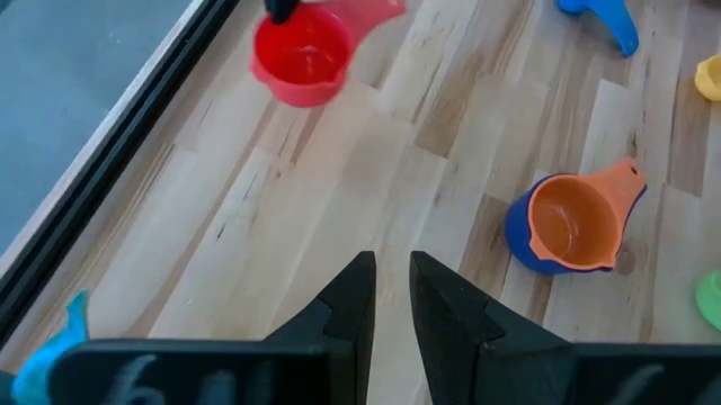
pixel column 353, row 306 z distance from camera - 2.8 inches
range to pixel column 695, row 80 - 16.9 inches
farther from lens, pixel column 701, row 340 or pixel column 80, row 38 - pixel column 80, row 38
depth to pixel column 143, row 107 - 13.3 inches
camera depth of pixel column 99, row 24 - 54.2 inches
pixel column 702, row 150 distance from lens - 16.0 inches
